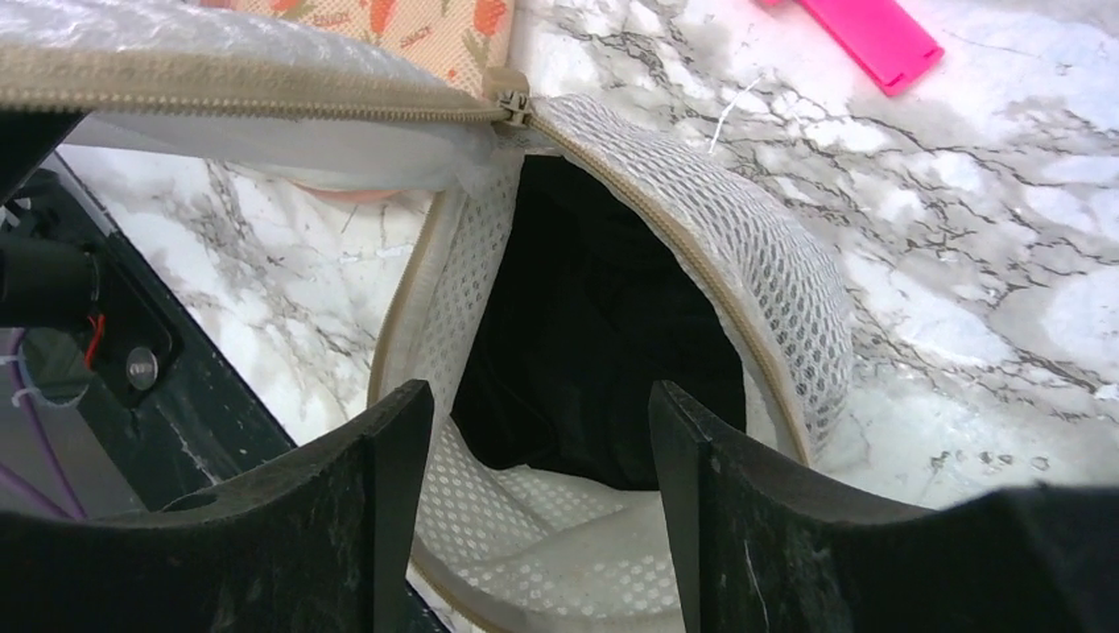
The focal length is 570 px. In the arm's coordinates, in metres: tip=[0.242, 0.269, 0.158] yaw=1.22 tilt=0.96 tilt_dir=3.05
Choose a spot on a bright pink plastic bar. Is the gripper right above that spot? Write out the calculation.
Bright pink plastic bar: pixel (872, 27)
Spot straight below the gripper: (645, 367)
Error right in the image ≈ 0.104 m
Error up in the image ≈ 0.149 m
Image right, in the arm's axes = (cos(yaw), sin(yaw)) = (cos(1.22), sin(1.22)) = (0.344, 0.939)
Image up, in the arm's axes = (-sin(yaw), cos(yaw)) = (-0.939, 0.344)
Move = error right × image right + error up × image up = 0.104 × (0.344, 0.939) + 0.149 × (-0.939, 0.344) = (-0.104, 0.149) m
Target = tip + move = (0.242, 0.269) + (-0.104, 0.149) = (0.138, 0.418) m
Length of the move = √((-0.104)² + 0.149²) = 0.182 m
Lined up (within 0.02 m)? 0.182 ≥ 0.02, so no
